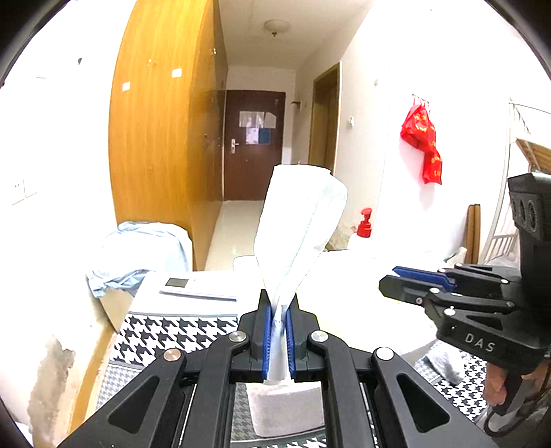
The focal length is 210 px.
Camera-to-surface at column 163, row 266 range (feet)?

3.2 ft

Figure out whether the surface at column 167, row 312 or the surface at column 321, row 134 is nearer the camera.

the surface at column 167, row 312

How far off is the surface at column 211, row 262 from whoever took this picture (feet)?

6.3 ft

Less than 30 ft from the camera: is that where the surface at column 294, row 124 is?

yep

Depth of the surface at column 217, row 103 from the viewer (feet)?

7.1 ft

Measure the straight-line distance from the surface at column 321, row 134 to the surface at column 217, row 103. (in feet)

4.6 ft

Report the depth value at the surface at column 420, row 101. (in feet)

3.4 ft

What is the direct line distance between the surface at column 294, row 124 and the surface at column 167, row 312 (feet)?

12.0 ft

